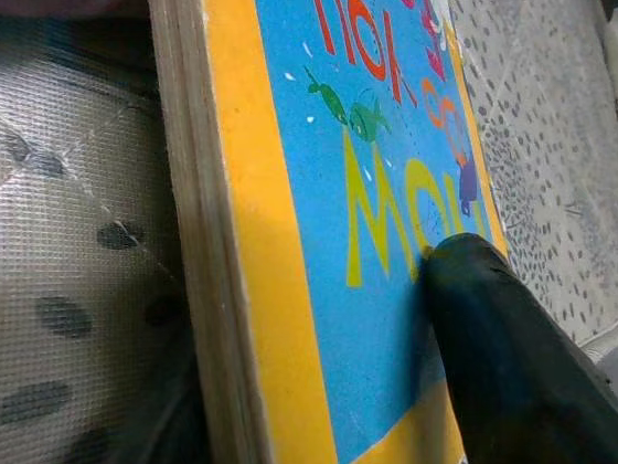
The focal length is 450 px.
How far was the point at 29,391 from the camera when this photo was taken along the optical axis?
0.234 feet

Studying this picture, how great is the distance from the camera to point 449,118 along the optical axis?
0.155 m

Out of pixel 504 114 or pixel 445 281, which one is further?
pixel 504 114

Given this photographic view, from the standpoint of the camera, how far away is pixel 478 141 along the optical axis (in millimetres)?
205

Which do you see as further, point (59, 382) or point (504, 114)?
point (504, 114)

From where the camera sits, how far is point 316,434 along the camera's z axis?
61 mm

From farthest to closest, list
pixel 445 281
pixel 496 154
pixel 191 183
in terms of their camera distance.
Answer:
pixel 496 154
pixel 445 281
pixel 191 183

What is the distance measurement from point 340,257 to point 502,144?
0.668 ft

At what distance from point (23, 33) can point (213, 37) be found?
0.134ft

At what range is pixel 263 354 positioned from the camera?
5.8 cm

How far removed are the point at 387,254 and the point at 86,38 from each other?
7.1 centimetres

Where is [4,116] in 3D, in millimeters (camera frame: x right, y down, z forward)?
(-50, -19, 76)

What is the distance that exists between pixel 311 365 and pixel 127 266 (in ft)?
0.143

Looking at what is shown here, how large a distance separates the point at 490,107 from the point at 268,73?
0.206m

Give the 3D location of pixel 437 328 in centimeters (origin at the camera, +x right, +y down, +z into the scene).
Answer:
(2.4, 1.8, 8.4)

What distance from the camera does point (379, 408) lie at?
0.074m

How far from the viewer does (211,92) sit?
61mm

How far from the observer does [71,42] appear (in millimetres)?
87

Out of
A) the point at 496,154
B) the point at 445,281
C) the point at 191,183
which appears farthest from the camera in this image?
the point at 496,154

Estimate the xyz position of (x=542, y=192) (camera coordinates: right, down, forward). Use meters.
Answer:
(0.147, -0.025, 0.278)

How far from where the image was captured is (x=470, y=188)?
0.161 m

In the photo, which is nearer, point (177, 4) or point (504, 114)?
point (177, 4)
